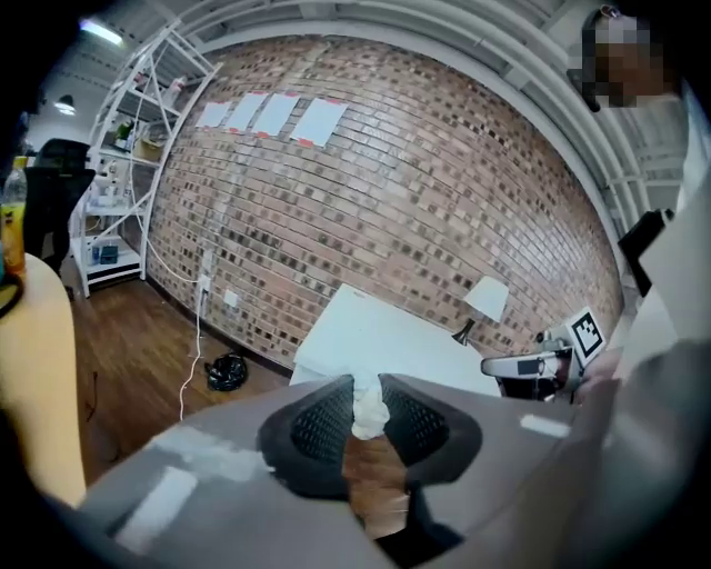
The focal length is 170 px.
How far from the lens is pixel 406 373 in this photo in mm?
357

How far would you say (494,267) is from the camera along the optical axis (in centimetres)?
81.5

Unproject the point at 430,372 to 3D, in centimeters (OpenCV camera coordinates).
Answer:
(18.5, 21.9, 40.5)

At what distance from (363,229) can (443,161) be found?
22.28 inches

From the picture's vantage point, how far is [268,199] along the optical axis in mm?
766

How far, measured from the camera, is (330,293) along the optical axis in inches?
34.63

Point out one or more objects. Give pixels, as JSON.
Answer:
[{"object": "white tissue", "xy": [368, 409]}]

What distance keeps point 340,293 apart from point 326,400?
0.602 metres

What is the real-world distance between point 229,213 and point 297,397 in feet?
3.750

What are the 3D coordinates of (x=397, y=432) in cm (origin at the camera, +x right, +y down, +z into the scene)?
(2.1, 8.3, 8.0)

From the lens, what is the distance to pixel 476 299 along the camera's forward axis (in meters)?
0.718

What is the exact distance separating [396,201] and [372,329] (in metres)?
0.627

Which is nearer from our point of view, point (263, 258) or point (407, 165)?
point (407, 165)

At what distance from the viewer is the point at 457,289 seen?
33.65 inches

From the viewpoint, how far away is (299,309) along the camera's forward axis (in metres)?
0.904

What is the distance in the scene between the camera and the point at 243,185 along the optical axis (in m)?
0.744

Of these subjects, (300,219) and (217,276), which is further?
(217,276)

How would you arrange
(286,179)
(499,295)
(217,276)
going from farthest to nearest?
(217,276)
(286,179)
(499,295)
